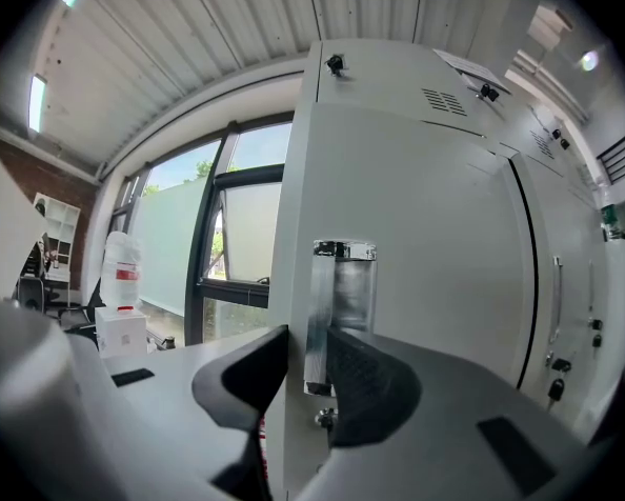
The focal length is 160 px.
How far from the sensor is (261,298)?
2.878 feet

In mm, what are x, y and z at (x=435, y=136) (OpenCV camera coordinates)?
(142, -131, 132)

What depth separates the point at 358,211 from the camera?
0.411 ft

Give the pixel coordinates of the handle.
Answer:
(336, 291)

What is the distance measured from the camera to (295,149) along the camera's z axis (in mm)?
168

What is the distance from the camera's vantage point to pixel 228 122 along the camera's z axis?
118.4 centimetres

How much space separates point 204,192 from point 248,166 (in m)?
0.410

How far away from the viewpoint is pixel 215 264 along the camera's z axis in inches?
44.74

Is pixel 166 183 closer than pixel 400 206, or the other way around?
pixel 400 206

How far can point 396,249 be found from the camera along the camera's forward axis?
0.386 feet

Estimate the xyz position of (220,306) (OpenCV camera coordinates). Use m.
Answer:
(-0.720, 0.445, 1.108)

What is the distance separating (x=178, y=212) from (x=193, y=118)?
3.129 ft

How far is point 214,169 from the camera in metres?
1.071

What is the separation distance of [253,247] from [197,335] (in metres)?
0.789

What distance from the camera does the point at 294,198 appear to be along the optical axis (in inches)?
6.11

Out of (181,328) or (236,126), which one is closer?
(181,328)

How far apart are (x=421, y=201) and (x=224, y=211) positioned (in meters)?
1.355

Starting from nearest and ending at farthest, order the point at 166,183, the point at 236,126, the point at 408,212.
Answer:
the point at 408,212 < the point at 236,126 < the point at 166,183
